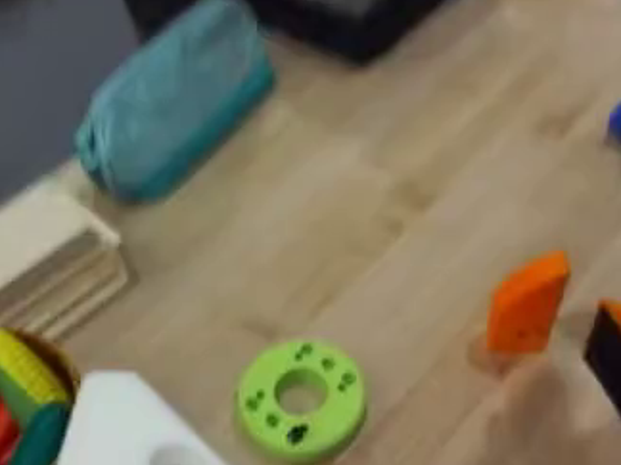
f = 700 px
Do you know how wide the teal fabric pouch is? approximately 11.3cm
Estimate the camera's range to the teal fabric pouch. approximately 63.9cm
